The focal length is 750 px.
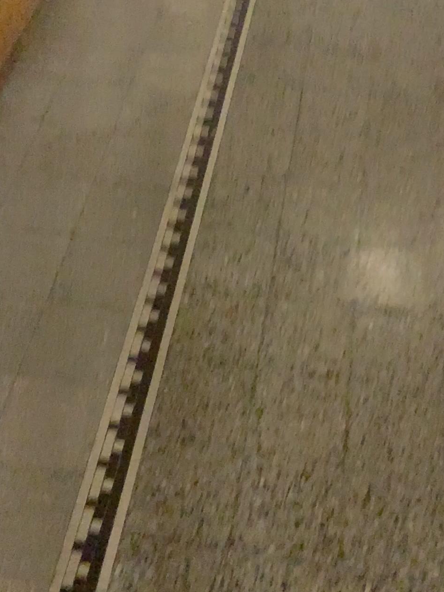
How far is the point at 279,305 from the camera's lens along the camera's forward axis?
5.65 ft

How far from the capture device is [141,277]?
1.77 metres

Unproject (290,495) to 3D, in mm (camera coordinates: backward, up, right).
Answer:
(-1438, -385, 131)

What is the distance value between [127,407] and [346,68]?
4.31 feet

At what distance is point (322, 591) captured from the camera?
1.33 meters

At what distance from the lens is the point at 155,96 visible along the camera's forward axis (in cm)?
219

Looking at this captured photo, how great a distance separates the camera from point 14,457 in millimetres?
1491

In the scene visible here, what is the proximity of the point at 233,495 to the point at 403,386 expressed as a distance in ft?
1.44

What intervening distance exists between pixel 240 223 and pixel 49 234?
47cm

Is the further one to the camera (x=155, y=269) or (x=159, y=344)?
(x=155, y=269)

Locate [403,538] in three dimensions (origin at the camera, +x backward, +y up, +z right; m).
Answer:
(-1.39, -0.45, 0.34)

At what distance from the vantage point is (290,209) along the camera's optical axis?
191 centimetres

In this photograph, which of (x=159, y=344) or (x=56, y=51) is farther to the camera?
(x=56, y=51)

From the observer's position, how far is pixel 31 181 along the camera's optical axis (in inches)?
77.4

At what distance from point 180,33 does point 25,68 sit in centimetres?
50

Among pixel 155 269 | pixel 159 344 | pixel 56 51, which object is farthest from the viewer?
pixel 56 51

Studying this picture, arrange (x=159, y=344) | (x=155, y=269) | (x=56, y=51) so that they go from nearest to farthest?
(x=159, y=344) < (x=155, y=269) < (x=56, y=51)

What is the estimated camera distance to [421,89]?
87.5 inches

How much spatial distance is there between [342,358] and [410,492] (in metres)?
0.33

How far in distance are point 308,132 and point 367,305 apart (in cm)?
62

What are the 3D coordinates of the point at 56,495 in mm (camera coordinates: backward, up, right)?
(-1441, -382, -315)

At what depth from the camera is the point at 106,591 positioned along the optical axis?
4.36 ft
